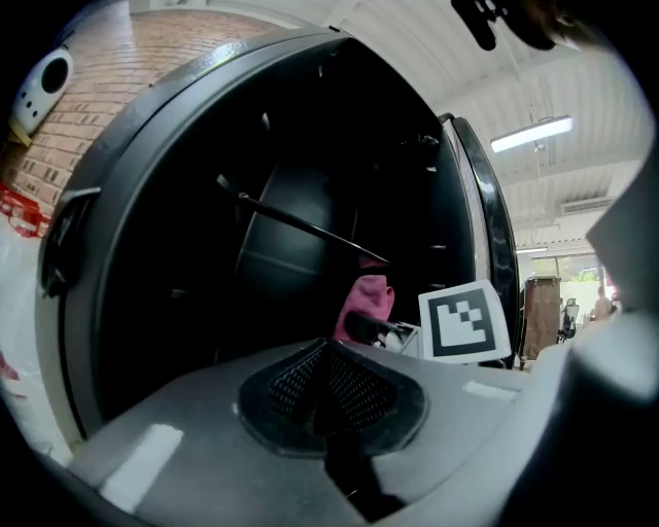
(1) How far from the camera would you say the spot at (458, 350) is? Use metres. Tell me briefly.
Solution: Seen from the camera, the spot at (458, 350) lies at a depth of 0.094 m.
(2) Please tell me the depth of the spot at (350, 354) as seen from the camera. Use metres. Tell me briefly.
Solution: The z-distance from the camera to the spot at (350, 354) is 0.082 m.
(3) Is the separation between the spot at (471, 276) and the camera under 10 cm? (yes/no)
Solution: no
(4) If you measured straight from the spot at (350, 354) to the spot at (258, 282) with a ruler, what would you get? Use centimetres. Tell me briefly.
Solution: The Euclidean distance from the spot at (350, 354) to the spot at (258, 282) measures 28.7 cm.
